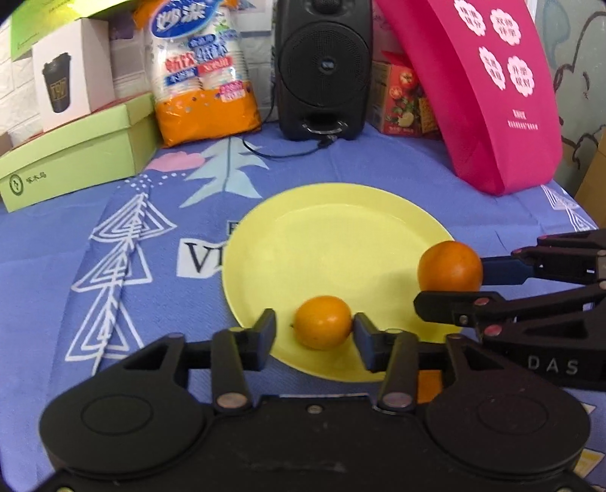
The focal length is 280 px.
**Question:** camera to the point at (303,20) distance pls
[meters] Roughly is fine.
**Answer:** ~0.26 meters

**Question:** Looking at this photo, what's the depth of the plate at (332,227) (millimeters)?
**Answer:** ~254 millimeters

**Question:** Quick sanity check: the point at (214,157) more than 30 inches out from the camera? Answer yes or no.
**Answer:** no

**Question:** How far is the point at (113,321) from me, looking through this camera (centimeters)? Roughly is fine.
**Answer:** ~17 centimeters

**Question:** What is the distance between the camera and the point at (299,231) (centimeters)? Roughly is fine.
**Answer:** ~25 centimeters

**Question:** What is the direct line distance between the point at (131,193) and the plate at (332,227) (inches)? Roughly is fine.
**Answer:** ~9 inches

